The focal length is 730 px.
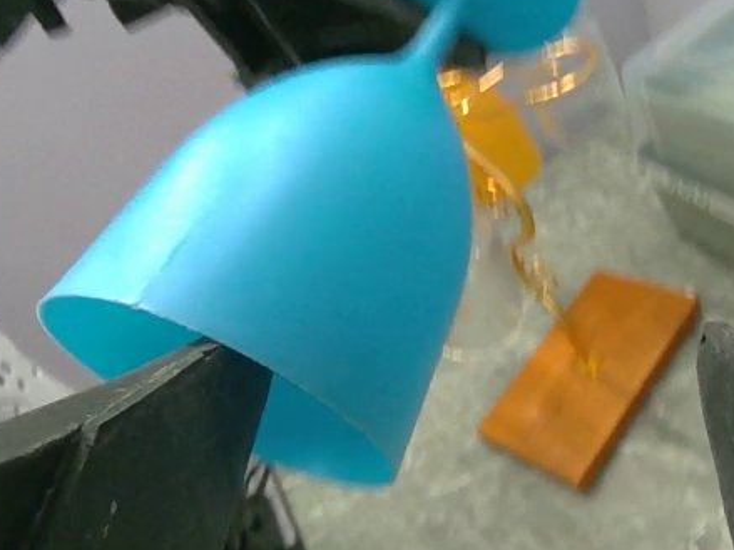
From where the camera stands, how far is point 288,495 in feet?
2.53

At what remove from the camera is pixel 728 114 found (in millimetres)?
517

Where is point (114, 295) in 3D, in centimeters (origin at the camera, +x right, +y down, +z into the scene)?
(-4.5, 0.3, 14.5)

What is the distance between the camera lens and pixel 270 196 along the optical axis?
0.15 m

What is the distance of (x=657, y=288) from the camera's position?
0.67 meters

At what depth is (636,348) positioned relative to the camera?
0.64m

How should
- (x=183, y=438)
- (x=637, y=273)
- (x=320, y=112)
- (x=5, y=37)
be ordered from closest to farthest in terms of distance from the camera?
(x=183, y=438) < (x=320, y=112) < (x=5, y=37) < (x=637, y=273)

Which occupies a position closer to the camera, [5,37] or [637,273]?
[5,37]

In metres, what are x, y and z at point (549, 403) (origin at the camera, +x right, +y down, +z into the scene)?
(0.166, 0.117, 0.647)

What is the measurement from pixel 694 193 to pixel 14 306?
2.239ft

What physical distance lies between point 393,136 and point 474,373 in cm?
60.4

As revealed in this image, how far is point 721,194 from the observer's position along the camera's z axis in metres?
0.58

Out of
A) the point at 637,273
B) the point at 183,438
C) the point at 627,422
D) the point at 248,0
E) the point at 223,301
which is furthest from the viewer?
the point at 637,273

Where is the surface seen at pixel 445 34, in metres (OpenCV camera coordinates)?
(0.025, -0.076, 0.226)

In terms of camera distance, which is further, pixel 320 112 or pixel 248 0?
pixel 248 0

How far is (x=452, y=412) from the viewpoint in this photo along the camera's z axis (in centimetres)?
73.0

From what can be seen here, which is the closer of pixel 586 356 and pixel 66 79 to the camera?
pixel 586 356

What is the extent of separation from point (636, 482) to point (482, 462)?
0.488ft

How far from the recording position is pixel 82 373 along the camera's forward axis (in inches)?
34.48

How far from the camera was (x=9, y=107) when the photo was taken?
0.73 meters

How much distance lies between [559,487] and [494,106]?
0.32 m

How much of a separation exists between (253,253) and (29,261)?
0.72m

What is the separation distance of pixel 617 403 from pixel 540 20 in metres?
0.45
